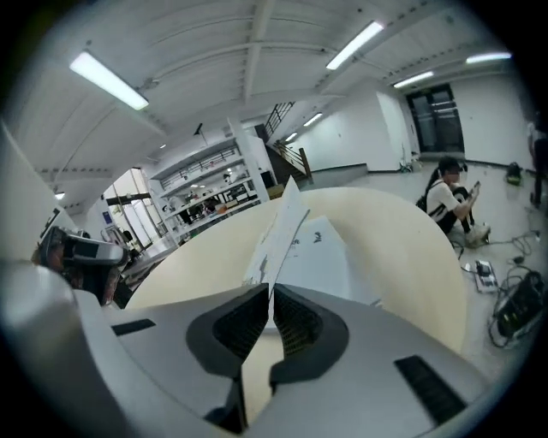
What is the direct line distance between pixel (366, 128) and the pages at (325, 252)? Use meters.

4.76 meters

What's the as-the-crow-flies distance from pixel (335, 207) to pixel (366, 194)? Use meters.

0.13 meters

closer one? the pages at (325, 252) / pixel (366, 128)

The pages at (325, 252)

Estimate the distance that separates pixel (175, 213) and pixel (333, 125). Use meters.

5.62 meters

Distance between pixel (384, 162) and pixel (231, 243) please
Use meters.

4.68 meters

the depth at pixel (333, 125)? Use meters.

3.83 meters

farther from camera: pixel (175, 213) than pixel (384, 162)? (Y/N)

N

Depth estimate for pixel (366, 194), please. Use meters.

0.38 meters

